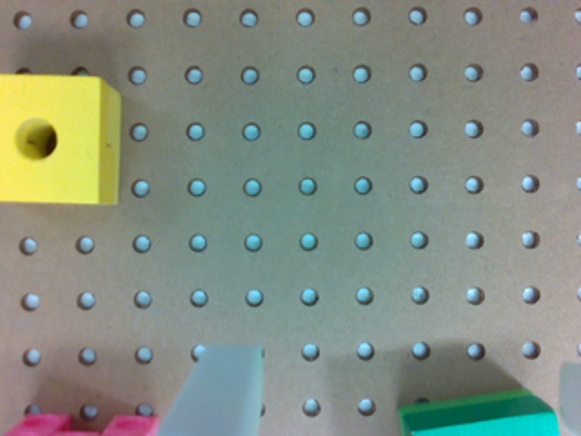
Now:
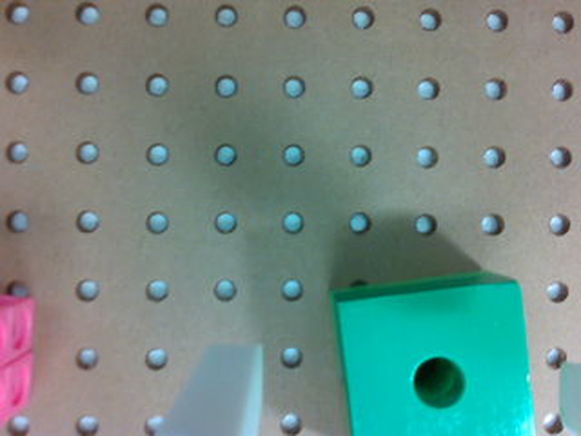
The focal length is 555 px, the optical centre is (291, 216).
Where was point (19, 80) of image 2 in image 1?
[145, 241]
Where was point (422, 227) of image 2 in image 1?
[472, 353]
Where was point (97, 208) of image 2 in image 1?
[208, 342]
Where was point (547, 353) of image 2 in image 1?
out of view
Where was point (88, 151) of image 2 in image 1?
[200, 296]
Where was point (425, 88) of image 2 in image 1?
[472, 237]
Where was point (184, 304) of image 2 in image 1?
[278, 419]
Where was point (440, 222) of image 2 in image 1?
[487, 349]
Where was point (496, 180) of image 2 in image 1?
[533, 314]
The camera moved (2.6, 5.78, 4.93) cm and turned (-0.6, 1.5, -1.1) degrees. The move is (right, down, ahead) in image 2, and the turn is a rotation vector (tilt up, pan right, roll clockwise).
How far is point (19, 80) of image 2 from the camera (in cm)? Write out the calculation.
Match in image 1: (145, 241)
Lens distortion: small
Corrected for the turn = (145, 241) rotated by (0.6, -1.5, 1.1) degrees = (129, 232)
Parallax in y = 232 - 80 = 152 px
Pixels from centre = 232 - 216 = 16 px
Depth = (focal length × move down - pixels from centre × move ahead) / parallax = (555 × 5.78 - 16 × 4.93) / 152 = (3207.9 - 78.88) / 152 = 3129.02 / 152 = 20.6 cm
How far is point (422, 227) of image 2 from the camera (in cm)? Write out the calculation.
Match in image 1: (472, 353)
Lens distortion: small
Corrected for the turn = (472, 353) rotated by (0.6, -1.5, 1.1) degrees = (453, 349)
Parallax in y = 349 - 227 = 122 px
Pixels from centre = 349 - 216 = 133 px
Depth = (focal length × move down - pixels from centre × move ahead) / parallax = (555 × 5.78 - 133 × 4.93) / 122 = (3207.9 - 655.69) / 122 = 2552.21 / 122 = 20.9 cm
